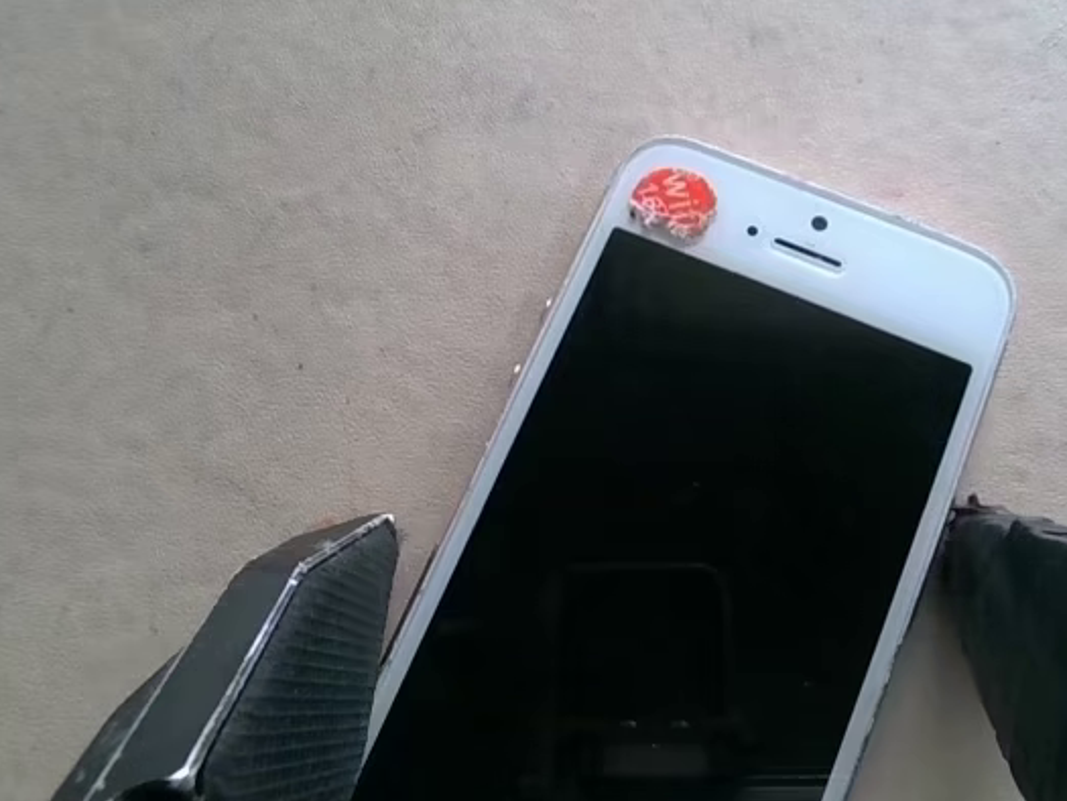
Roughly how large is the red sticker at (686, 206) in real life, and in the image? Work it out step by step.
True size ≈ 1.2 cm
Edge pixels: (637, 186), (714, 217)
Apparent size = √((714 - 637)² + (217 - 186)²) = 83 px
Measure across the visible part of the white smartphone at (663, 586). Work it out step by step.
True size ≈ 5.7 cm
Edge pixels: (457, 513), (888, 666)
Apparent size = √((888 - 457)² + (666 - 513)²) = 457 px
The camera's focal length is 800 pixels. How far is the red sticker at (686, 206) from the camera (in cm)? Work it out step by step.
Depth = focal length × true size / apparent size = 800 × 1.2 / 83 = 11.6 cm
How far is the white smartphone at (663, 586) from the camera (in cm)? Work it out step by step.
Depth = focal length × true size / apparent size = 800 × 5.7 / 457 = 10.0 cm
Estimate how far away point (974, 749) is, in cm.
9.8
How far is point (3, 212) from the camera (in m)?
0.115
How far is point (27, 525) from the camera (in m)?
0.104
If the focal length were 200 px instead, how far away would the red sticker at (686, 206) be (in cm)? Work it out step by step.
Depth = focal length × true size / apparent size = 200 × 1.2 / 83 = 2.9 cm
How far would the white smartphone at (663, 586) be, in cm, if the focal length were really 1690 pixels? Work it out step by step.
Depth = focal length × true size / apparent size = 1690 × 5.7 / 457 = 21.1 cm
